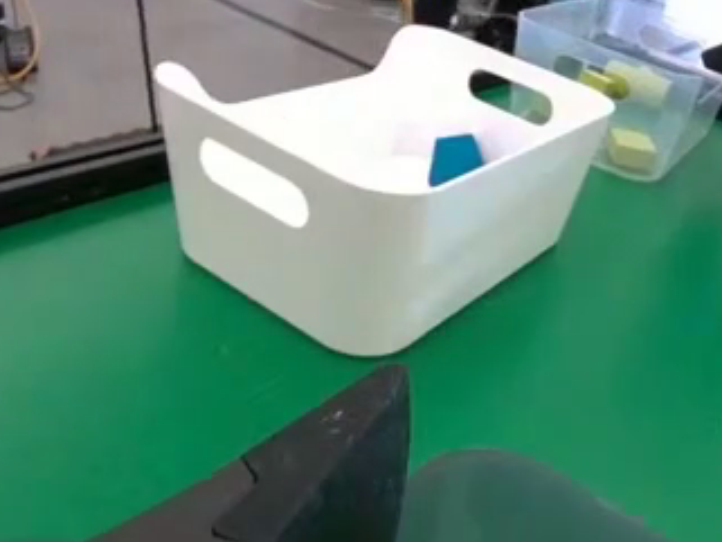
front-most of the surface at x=655, y=160, the surface at x=361, y=181 - the surface at x=361, y=181
the surface at x=271, y=277 depth estimate - 31.5 cm
the surface at x=572, y=167 depth value - 35.0 cm
closer: the surface at x=39, y=79 or the surface at x=491, y=340 - the surface at x=491, y=340
